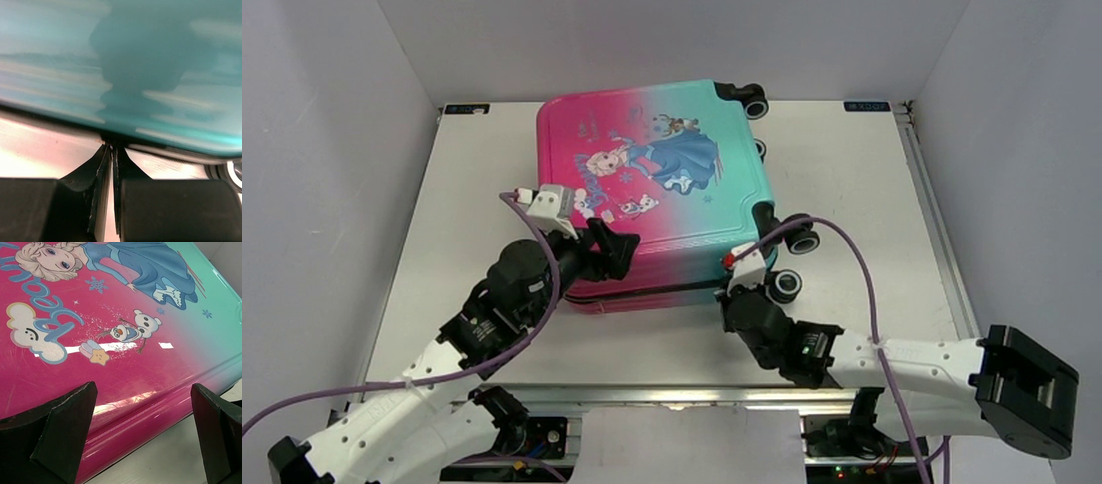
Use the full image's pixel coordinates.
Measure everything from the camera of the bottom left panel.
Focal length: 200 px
the luggage at x=143, y=343 distance (gripper tips):
57 millimeters
